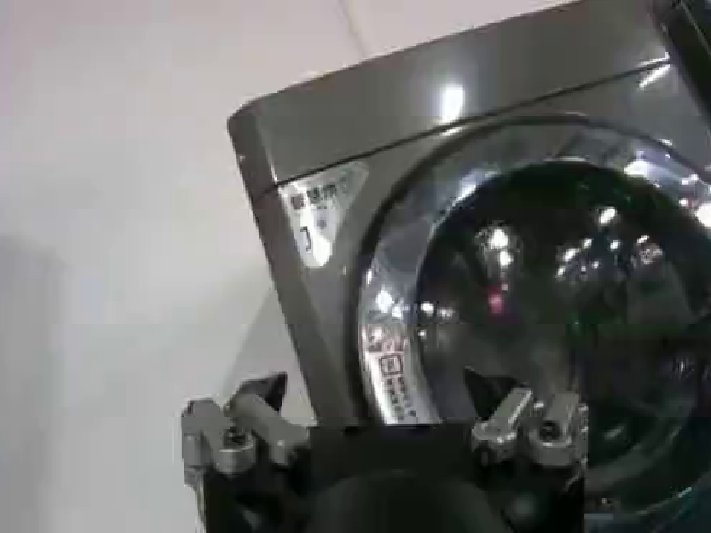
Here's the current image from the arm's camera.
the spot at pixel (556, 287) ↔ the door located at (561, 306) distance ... 2.7 cm
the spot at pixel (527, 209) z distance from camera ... 67.0 cm
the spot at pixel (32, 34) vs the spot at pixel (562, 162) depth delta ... 99.8 cm
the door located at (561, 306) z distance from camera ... 67.6 cm
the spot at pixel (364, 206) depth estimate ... 64.3 cm
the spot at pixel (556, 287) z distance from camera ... 67.9 cm
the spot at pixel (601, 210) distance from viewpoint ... 67.1 cm
